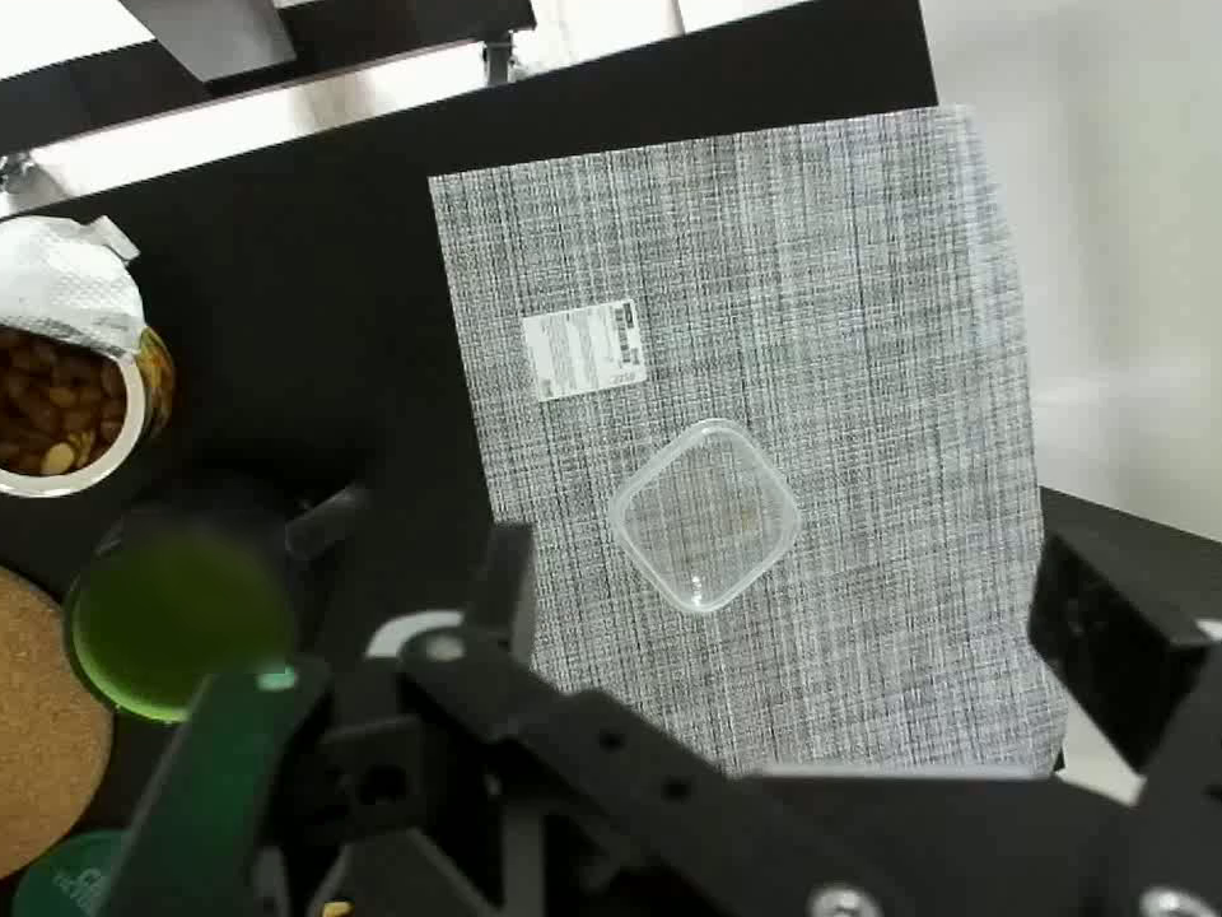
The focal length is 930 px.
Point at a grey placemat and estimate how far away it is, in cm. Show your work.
Location: (866, 320)
Opposite edges: (492, 508), (1031, 435)
Size in the image = sqrt((1031 - 492)**2 + (508 - 435)**2) = 544 px
Real size ~ 33.6 cm
Depth = focal length * real size / size in the image = 930 * 33.6 / 544 = 57.4 cm
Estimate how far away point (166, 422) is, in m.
0.452
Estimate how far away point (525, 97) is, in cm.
47.6
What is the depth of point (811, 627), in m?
0.573
